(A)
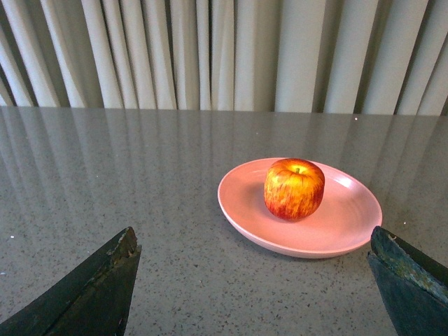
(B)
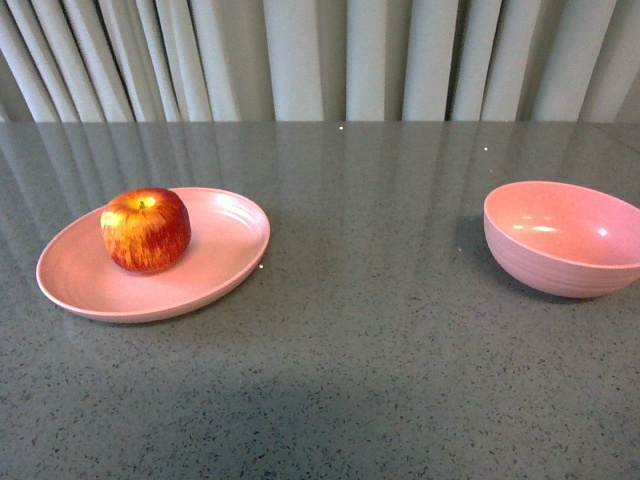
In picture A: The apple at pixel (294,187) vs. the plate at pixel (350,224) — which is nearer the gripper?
closer: the apple
